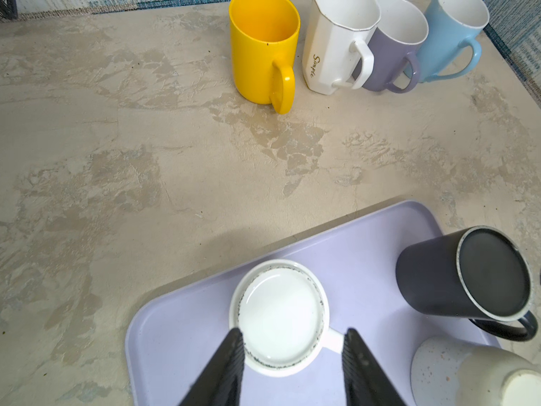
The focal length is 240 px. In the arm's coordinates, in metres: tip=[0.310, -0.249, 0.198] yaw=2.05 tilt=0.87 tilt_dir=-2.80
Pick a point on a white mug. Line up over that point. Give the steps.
White mug: at (282, 314)
Going straight down, the gripper lands at: (272, 328)
Offset right in the image ≈ 0.007 m
Offset up in the image ≈ 0.010 m
Image right, in the arm's axes = (cos(yaw), sin(yaw)) = (cos(2.05), sin(2.05)) = (-0.461, 0.887)
Image up, in the arm's axes = (-sin(yaw), cos(yaw)) = (-0.887, -0.461)
Move = offset right × image right + offset up × image up = 0.007 × (-0.461, 0.887) + 0.010 × (-0.887, -0.461) = (-0.012, 0.002) m
Goal = tip + move = (0.310, -0.249) + (-0.012, 0.002) = (0.298, -0.247) m
Length of the move = √((-0.012)² + 0.002²) = 0.012 m
Lined up to begin with (within 0.02 m)? 0.012 < 0.02, so yes
